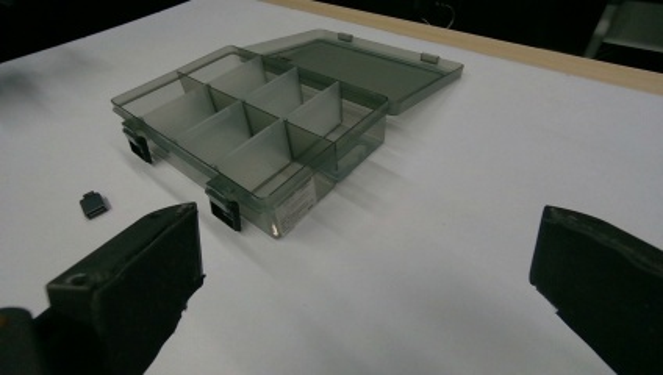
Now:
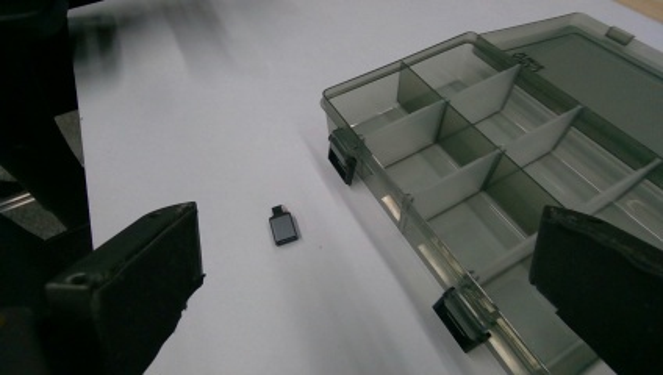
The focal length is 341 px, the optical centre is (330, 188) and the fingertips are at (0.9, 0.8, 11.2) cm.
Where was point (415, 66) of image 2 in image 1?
[192, 74]
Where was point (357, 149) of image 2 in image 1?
[141, 128]
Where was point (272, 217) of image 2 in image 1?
[83, 200]
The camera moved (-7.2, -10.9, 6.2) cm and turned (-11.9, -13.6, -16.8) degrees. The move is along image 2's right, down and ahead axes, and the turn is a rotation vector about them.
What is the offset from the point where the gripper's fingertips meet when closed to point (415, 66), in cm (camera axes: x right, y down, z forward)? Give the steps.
In image 1: (192, 74)
Lens distortion: small
With the camera's turn undone = (192, 74) rotated by (11.9, 13.6, 16.8) degrees = (320, -28)
Shift in x = 320 - 415 = -95 px
Pixels from centre = 320 - 330 = -10 px
Depth = (focal length · move right - pixels from centre · move ahead) / shift = (341 · (-7.2) - (-10) · 6.2) / (-95) = (-2455.2 - (-62)) / (-95) = -2393.2 / (-95) = 25.2 cm
Right of the camera = (x - centre x) · depth / focal length = (415 - 330) · 25.2 / 341 = 6.3 cm
Down from the camera = (y - centre y) · depth / focal length = (66 - 188) · 25.2 / 341 = -9.0 cm
From the fingertips = (right, down, depth) - fingertips = (6.3, -9.0, 25.2) - (0.9, 0.8, 11.2) = (5.4, -9.8, 14.0) cm
Between the fingers? no
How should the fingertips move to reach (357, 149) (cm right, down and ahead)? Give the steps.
In image 1: (141, 128)
Lens distortion: small
With the camera's turn undone = (141, 128) rotated by (11.9, 13.6, 16.8) degrees = (260, 20)
Shift in y = 20 - 149 = -129 px
Pixels from centre = 20 - 188 = -168 px
Depth = (focal length · move down - pixels from centre · move ahead) / shift = (341 · (-10.9) - (-168) · 6.2) / (-129) = (-3716.9 - (-1041.6)) / (-129) = -2675.3 / (-129) = 20.7 cm
Right of the camera = (x - centre x) · depth / focal length = (357 - 330) · 20.7 / 341 = 1.6 cm
Down from the camera = (y - centre y) · depth / focal length = (149 - 188) · 20.7 / 341 = -2.4 cm
From the fingertips = (right, down, depth) - fingertips = (1.6, -2.4, 20.7) - (0.9, 0.8, 11.2) = (0.7, -3.2, 9.5) cm
Between the fingers? no
